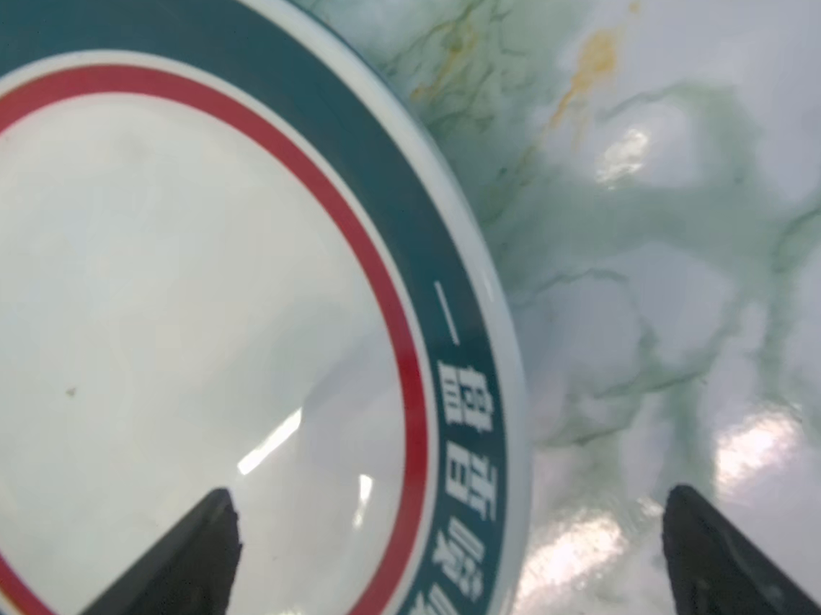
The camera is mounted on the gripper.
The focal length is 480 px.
How much reach is still needed along the approach axis to get level with the plate at (147, 284) (cm)?
Answer:
3.7 centimeters along the approach axis.
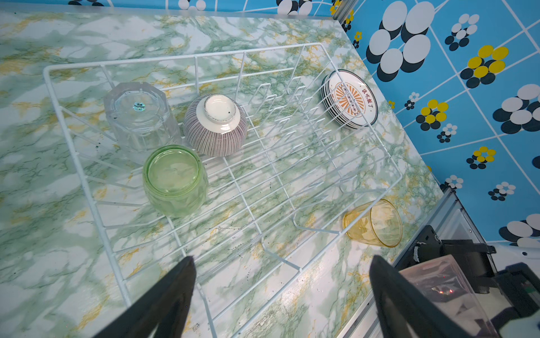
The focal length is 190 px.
How much reach is still needed along the approach axis to get level with the dish rack at (263, 228) (cm)?
Answer:
19.9 centimeters along the approach axis.
